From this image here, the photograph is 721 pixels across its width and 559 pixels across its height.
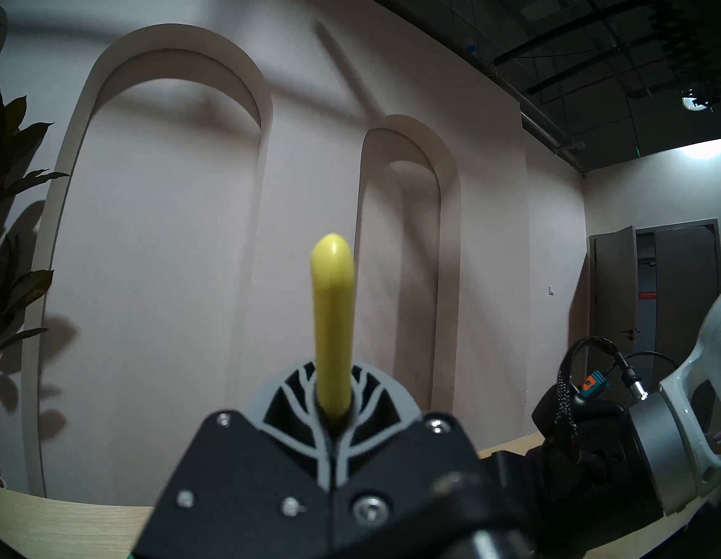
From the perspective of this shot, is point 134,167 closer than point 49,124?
No

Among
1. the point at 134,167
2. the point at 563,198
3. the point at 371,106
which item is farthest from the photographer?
the point at 563,198

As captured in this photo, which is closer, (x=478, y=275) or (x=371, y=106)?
(x=371, y=106)

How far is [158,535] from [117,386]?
1.48 metres

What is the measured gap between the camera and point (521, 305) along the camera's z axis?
2.33 m

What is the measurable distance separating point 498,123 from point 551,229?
1393 millimetres

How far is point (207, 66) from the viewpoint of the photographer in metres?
1.35

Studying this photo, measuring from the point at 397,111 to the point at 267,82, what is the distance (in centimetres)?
79.9

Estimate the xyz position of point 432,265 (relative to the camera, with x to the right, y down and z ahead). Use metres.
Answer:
(0.491, -0.097, 2.107)

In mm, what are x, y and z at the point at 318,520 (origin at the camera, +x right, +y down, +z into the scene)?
(-7, 44, 52)

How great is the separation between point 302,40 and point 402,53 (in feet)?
2.46

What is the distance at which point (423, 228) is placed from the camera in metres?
2.09

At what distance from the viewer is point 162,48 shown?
1.21 m

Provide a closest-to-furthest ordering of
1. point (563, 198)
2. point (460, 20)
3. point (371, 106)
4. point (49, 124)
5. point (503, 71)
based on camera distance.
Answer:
point (49, 124) → point (371, 106) → point (460, 20) → point (503, 71) → point (563, 198)

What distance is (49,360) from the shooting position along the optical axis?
3.118 feet

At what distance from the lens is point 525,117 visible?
9.520ft

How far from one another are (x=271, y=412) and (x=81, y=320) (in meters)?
1.45

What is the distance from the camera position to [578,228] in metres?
3.59

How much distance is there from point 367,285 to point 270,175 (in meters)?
0.83

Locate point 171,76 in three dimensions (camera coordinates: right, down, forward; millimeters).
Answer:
(-902, -980, 1252)

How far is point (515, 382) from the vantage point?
224.0 centimetres

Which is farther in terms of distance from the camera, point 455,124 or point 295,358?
point 455,124

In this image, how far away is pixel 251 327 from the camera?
48.92 inches
